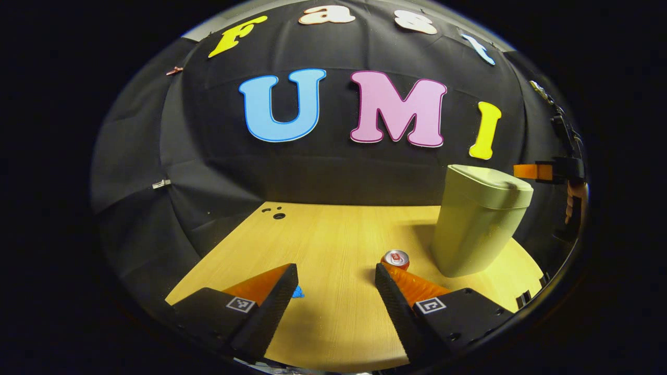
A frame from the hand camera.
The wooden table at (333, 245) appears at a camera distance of 0.494 meters.
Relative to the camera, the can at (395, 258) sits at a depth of 0.289 meters.
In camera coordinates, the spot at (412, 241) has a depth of 0.490 meters.
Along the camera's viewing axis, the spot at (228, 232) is 0.710 meters out.
